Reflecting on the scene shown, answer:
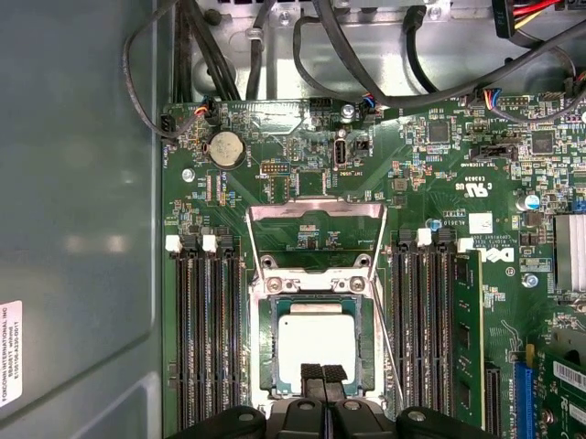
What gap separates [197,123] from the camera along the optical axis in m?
0.216

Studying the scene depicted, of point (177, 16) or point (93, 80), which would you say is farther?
point (177, 16)

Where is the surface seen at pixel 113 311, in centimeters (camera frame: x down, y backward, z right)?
(4.0, -16.6, -8.3)

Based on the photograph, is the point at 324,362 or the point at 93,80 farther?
the point at 324,362

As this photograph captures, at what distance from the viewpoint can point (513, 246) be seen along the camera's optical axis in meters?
0.204

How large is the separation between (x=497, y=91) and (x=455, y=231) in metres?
0.077

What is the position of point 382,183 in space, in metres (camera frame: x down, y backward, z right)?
(-0.024, -0.209, 0.051)

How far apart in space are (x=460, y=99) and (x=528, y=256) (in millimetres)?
98

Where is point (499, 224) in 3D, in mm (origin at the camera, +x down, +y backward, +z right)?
(0, -204, 117)

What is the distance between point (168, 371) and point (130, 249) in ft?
0.262

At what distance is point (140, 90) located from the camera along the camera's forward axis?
7.62 inches

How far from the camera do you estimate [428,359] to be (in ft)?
0.663

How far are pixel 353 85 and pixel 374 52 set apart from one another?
2.5 centimetres

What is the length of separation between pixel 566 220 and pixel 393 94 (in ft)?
0.395

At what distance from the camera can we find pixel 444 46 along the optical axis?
0.222 meters

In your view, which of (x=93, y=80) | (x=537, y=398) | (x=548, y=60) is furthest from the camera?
(x=548, y=60)

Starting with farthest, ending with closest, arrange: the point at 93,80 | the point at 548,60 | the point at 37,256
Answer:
the point at 548,60, the point at 93,80, the point at 37,256

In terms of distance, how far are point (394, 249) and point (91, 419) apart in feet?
0.546

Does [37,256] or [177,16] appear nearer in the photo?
[37,256]

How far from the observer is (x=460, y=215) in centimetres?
20.6

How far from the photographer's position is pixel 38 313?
120 millimetres

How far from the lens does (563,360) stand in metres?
0.167

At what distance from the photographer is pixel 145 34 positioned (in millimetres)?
197
